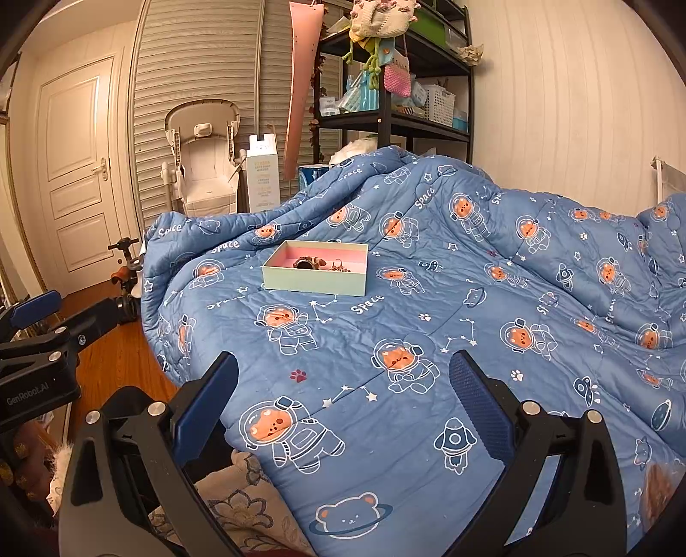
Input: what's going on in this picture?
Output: black gripper arms with blue pads reach toward a bed covered in a blue space-themed quilt, with a small open box on it and a black shelf, a high chair and a white door behind.
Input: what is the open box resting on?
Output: the blue quilt
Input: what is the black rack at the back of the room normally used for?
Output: it's used for storing things on its shelves.
Input: Work out how far the quilt at (429,343) is from the camera's viewpoint.
Output: 0.381 m
